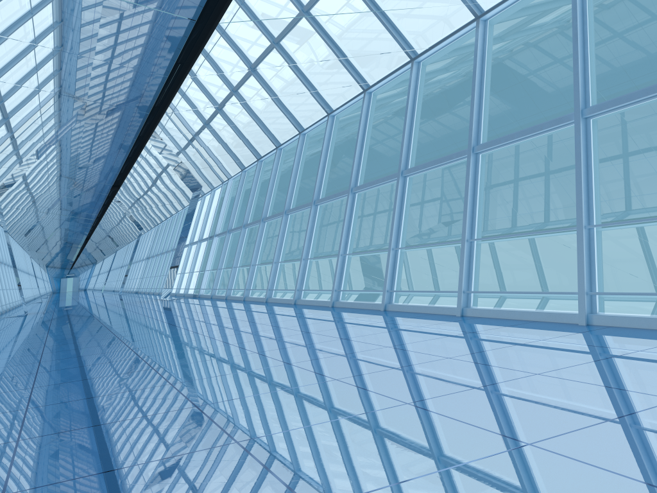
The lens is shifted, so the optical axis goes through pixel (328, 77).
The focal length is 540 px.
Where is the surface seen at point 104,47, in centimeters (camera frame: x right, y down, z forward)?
(-294, -39, 715)

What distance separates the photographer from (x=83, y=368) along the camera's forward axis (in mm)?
5553

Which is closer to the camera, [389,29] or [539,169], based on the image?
[389,29]

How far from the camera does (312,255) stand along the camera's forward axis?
3184 centimetres

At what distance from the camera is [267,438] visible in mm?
2731

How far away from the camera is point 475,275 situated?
138 feet

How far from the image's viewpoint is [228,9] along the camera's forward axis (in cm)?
604

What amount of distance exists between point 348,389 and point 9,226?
33.8m

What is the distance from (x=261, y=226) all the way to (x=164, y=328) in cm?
747

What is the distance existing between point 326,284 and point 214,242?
12367 millimetres

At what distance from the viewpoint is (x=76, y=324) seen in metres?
12.1

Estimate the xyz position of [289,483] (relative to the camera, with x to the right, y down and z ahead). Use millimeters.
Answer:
(-155, 1599, 2140)

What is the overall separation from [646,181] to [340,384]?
2270 inches

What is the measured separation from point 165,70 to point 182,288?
16.0 meters

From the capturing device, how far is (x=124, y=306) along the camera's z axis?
61.4 feet

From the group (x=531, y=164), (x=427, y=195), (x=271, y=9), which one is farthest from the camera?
(x=531, y=164)

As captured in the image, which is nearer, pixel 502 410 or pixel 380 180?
pixel 502 410

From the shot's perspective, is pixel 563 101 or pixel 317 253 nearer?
pixel 317 253

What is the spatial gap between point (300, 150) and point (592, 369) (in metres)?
12.4

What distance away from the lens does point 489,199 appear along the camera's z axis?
45790 millimetres

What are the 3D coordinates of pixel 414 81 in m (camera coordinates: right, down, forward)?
(1.68, 0.08, 10.65)

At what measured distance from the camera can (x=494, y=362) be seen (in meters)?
4.05

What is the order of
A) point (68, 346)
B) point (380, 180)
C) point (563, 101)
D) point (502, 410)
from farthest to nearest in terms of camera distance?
point (563, 101) > point (380, 180) > point (68, 346) > point (502, 410)
